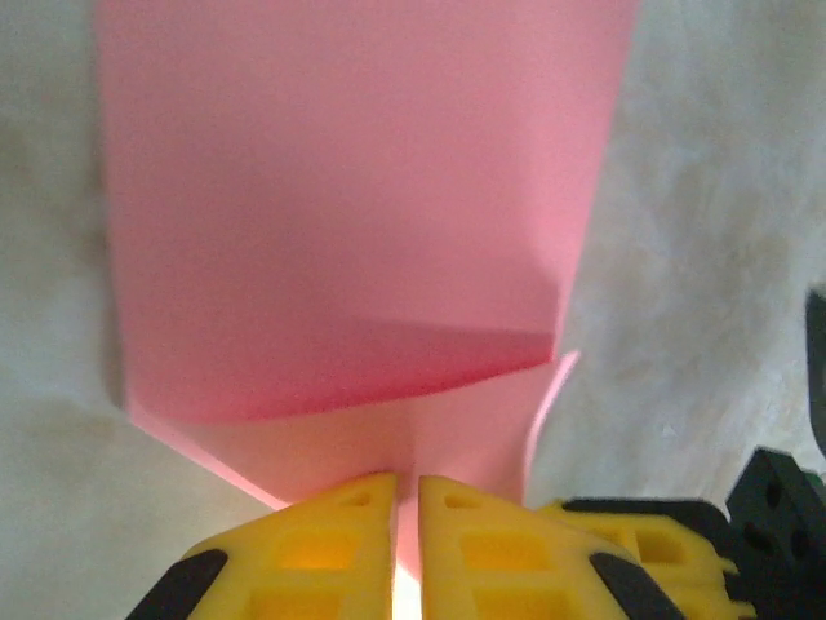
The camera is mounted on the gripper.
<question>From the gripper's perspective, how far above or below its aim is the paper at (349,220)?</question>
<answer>Up 1.9 inches</answer>
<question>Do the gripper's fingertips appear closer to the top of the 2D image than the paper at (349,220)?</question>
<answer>No</answer>
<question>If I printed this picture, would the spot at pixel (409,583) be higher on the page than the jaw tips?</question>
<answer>No</answer>
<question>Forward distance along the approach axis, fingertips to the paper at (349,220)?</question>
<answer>0.5 inches</answer>
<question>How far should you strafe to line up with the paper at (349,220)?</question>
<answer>Left 0.4 inches</answer>
